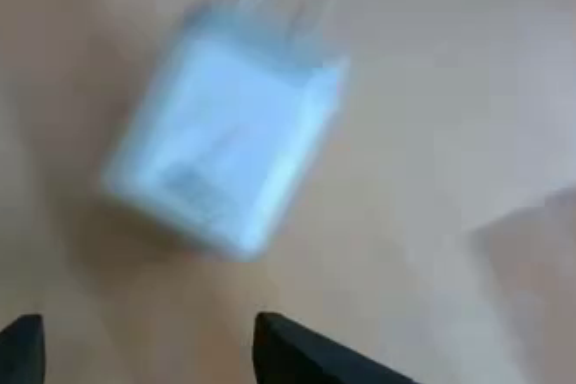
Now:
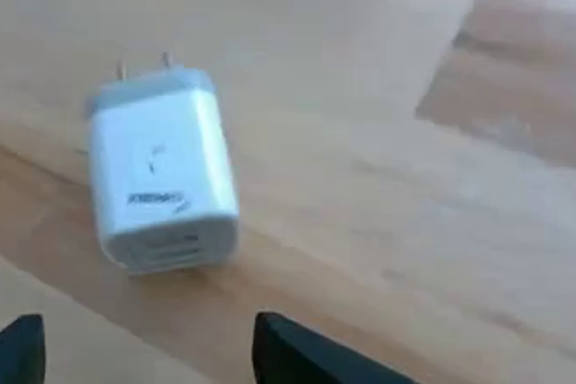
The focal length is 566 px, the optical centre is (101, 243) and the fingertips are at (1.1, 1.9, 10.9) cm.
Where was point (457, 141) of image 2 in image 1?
[470, 291]
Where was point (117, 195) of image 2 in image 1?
[156, 146]
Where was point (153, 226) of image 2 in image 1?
[172, 217]
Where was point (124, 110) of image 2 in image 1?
[227, 55]
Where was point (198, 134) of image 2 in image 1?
[277, 151]
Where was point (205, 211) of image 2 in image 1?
[229, 236]
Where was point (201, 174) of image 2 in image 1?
[251, 196]
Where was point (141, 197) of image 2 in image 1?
[181, 176]
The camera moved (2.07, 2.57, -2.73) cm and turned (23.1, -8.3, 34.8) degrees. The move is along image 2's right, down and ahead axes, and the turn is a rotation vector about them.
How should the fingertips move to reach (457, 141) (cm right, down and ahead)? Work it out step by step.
Match in image 1: (470, 291)
Lens distortion: small
With the camera's turn undone = (470, 291) rotated by (-23.1, 8.3, -34.8) degrees = (638, 249)
Disparity in x = 638 - 457 = 181 px
Pixels from centre = 638 - 101 = 537 px
Depth = (focal length * move right - pixels from centre * move ahead) / disparity = (566 * 2.07 - 537 * (-2.73)) / 181 = (1171.62 - (-1466.01)) / 181 = 2637.63 / 181 = 14.6 cm
Right of the camera = (x - centre x) * depth / focal length = (457 - 101) * 14.6 / 566 = 9.2 cm
Down from the camera = (y - centre y) * depth / focal length = (141 - 243) * 14.6 / 566 = -2.6 cm
From the fingertips = (right, down, depth) - fingertips = (9.2, -2.6, 14.6) - (1.1, 1.9, 10.9) = (8.1, -4.5, 3.7) cm
Between the fingers? no
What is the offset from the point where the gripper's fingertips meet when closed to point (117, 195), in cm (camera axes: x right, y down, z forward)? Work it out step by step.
Match in image 1: (156, 146)
Lens distortion: small
With the camera's turn undone = (156, 146) rotated by (-23.1, 8.3, -34.8) degrees = (238, 324)
Disparity in y = 324 - 195 = 129 px
Pixels from centre = 324 - 243 = 81 px
Depth = (focal length * move down - pixels from centre * move ahead) / disparity = (566 * 2.57 - 81 * (-2.73)) / 129 = (1454.62 - (-221.13)) / 129 = 1675.75 / 129 = 13.0 cm
Right of the camera = (x - centre x) * depth / focal length = (117 - 101) * 13.0 / 566 = 0.4 cm
Down from the camera = (y - centre y) * depth / focal length = (195 - 243) * 13.0 / 566 = -1.1 cm
From the fingertips = (right, down, depth) - fingertips = (0.4, -1.1, 13.0) - (1.1, 1.9, 10.9) = (-0.7, -3.0, 2.1) cm
Between the fingers? no
